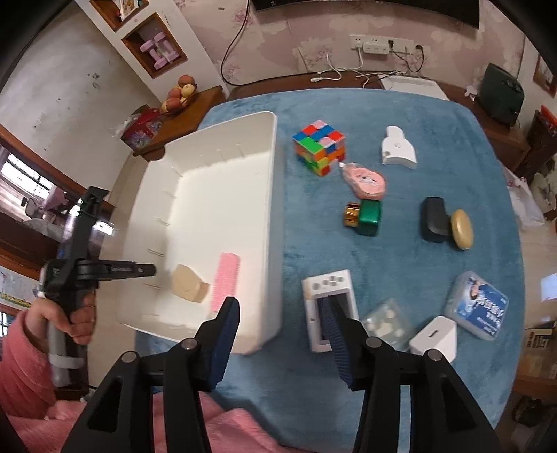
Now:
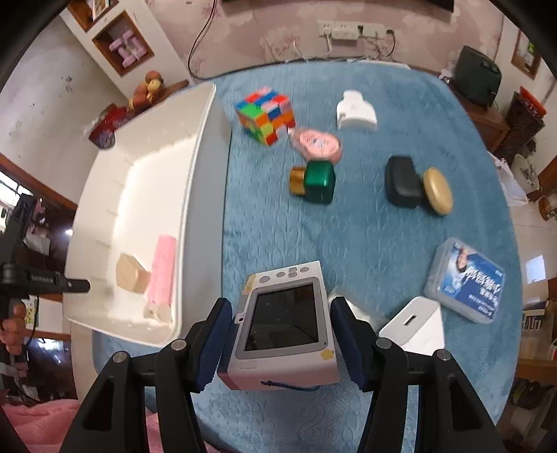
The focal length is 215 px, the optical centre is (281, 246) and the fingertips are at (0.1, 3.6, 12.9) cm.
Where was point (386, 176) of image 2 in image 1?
[421, 214]
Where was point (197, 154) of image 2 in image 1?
[272, 185]
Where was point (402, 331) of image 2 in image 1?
[427, 341]
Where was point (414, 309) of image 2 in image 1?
[437, 325]
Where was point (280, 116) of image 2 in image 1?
[334, 151]
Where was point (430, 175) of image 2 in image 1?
[457, 217]
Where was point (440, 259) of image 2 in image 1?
[458, 287]
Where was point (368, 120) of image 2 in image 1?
[409, 159]
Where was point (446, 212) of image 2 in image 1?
[466, 248]
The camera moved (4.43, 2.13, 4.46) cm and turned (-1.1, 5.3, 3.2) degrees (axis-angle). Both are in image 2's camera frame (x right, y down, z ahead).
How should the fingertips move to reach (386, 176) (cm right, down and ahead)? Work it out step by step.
In image 1: (421, 214)
Lens distortion: significant, but it mostly cancels in the depth
Corrected for the turn = (421, 214) rotated by (1.1, -5.3, -3.2) degrees = (393, 205)
Disparity in y = 205 - 176 = 29 px
Pixels from centre = 205 - 246 = -41 px
Depth = (focal length * move down - pixels from centre * move ahead) / disparity = (215 * 2.13 - (-41) * 4.46) / 29 = (457.95 - (-182.86)) / 29 = 640.81 / 29 = 22.1 cm
Right of the camera ~ 12.3 cm
Down from the camera ~ -8.2 cm
From the fingertips = (right, down, depth) - fingertips = (12.3, -8.2, 22.1) - (0.1, 3.6, 12.9) = (12.2, -11.8, 9.2) cm
Between the fingers? no
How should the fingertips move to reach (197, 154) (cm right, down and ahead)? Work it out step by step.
In image 1: (272, 185)
Lens distortion: too large to triangulate
Depth by eye ~ 18.1 cm
Right of the camera ~ -8.0 cm
Down from the camera ~ -8.8 cm
From the fingertips = (right, down, depth) - fingertips = (-8.0, -8.8, 18.1) - (0.1, 3.6, 12.9) = (-8.1, -12.4, 5.2) cm
Between the fingers? no
